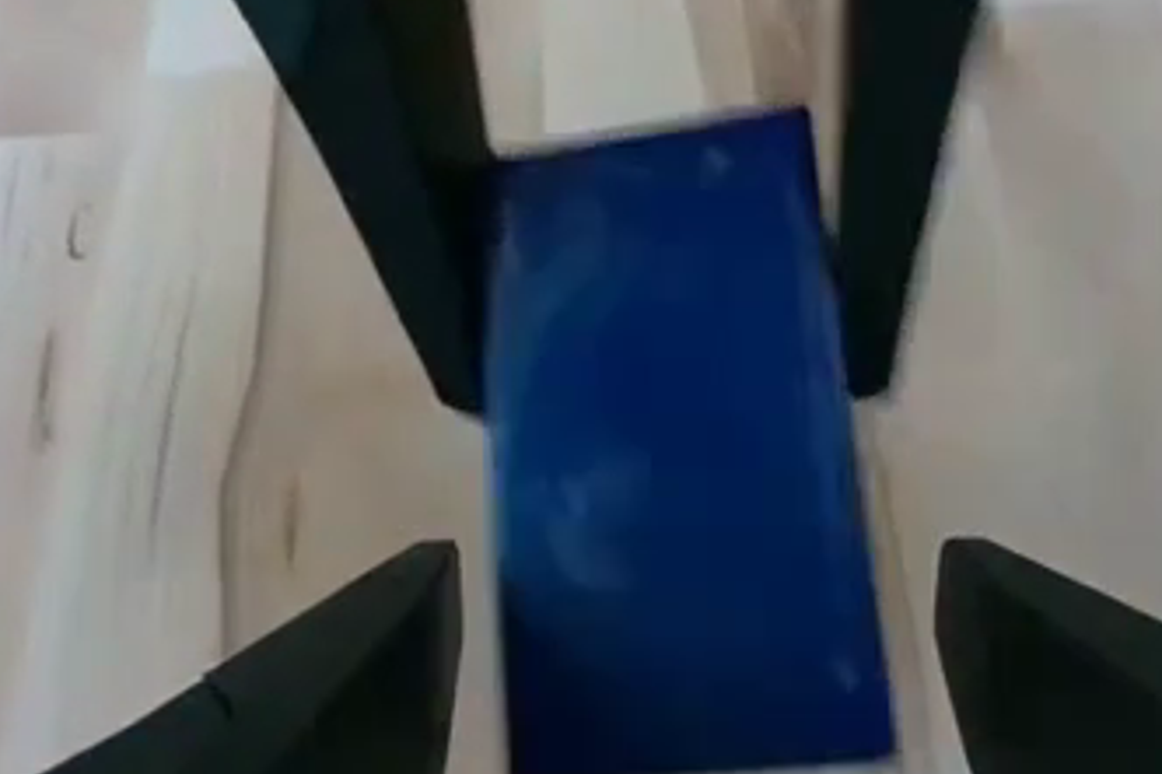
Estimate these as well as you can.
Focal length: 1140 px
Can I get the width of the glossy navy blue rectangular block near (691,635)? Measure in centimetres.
3.3 centimetres

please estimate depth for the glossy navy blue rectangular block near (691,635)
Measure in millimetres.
98 millimetres

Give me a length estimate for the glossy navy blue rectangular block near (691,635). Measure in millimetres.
60 millimetres

